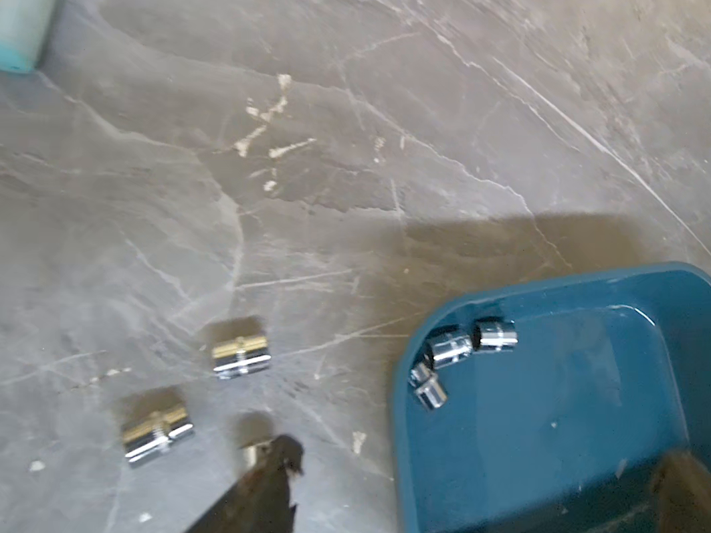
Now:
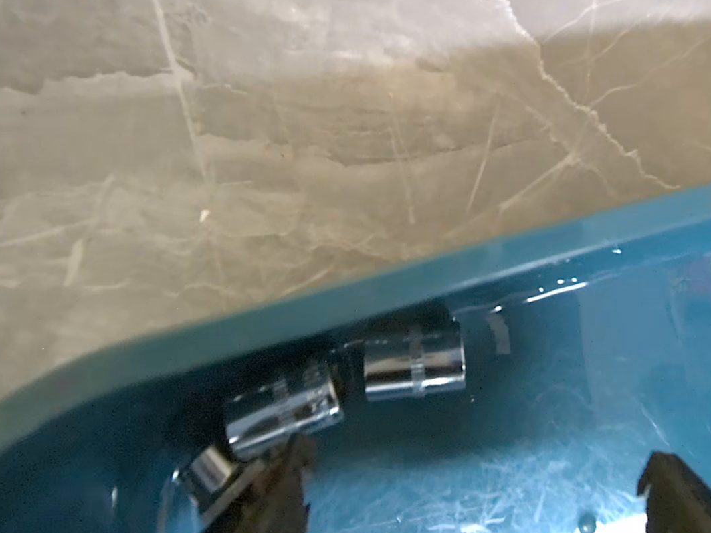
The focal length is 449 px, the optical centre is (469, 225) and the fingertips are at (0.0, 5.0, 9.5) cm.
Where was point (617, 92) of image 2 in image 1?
[563, 239]
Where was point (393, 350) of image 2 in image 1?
[490, 328]
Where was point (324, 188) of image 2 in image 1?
[453, 265]
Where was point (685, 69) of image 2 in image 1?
[588, 232]
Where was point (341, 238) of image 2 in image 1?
[458, 286]
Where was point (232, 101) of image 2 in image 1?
[419, 224]
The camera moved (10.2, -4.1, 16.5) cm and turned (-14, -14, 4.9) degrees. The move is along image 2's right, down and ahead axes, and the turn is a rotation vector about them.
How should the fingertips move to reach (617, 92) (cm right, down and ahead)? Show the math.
In image 1: (563, 239)
Lens distortion: small
With the camera's turn undone = (563, 239) rotated by (14, 14, -4.9) degrees = (687, 109)
Parallax in x = 687 - 617 = 70 px
Pixels from centre = 687 - 469 = 218 px
Depth = (focal length * move right - pixels from centre * move ahead) / parallax = (449 * 10.2 - 218 * 16.5) / 70 = (4579.8 - 3597) / 70 = 982.8 / 70 = 14.0 cm
Right of the camera: about 4.6 cm
Down from the camera: about -3.9 cm
From the fingertips = (right, down, depth) - fingertips = (4.6, -3.9, 14.0) - (0.0, 5.0, 9.5) = (4.6, -8.9, 4.5) cm
Between the fingers? no
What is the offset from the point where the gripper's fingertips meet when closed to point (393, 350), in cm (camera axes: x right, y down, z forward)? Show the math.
In image 1: (490, 328)
Lens distortion: small
With the camera's turn undone = (490, 328) rotated by (14, 14, -4.9) degrees = (606, 211)
Parallax in x = 606 - 393 = 213 px
Pixels from centre = 606 - 469 = 137 px
Depth = (focal length * move right - pixels from centre * move ahead) / parallax = (449 * 10.2 - 137 * 16.5) / 213 = (4579.8 - 2260.5) / 213 = 2319.3 / 213 = 10.9 cm
Right of the camera: about -1.8 cm
Down from the camera: about 2.8 cm
From the fingertips = (right, down, depth) - fingertips = (-1.8, 2.8, 10.9) - (0.0, 5.0, 9.5) = (-1.8, -2.2, 1.4) cm
Between the fingers? no
